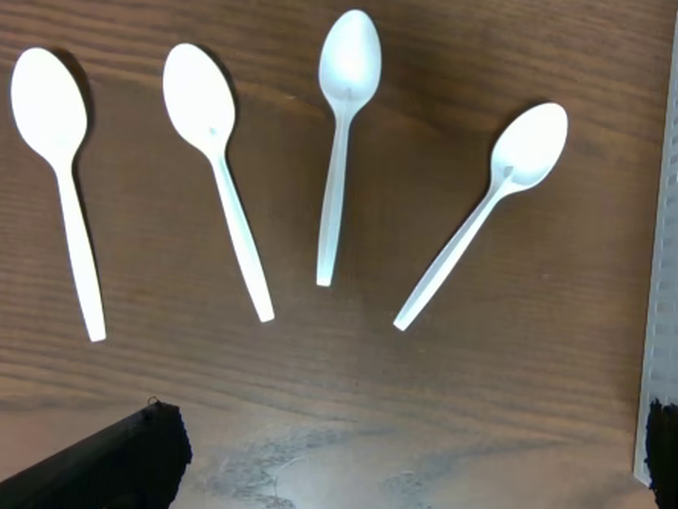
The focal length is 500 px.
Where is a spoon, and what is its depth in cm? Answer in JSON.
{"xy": [530, 144], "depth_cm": 30.9}
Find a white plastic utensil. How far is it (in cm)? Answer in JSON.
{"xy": [46, 96], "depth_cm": 28.3}
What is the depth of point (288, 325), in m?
0.289
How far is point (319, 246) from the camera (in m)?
0.296
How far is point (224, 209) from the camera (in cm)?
29.1
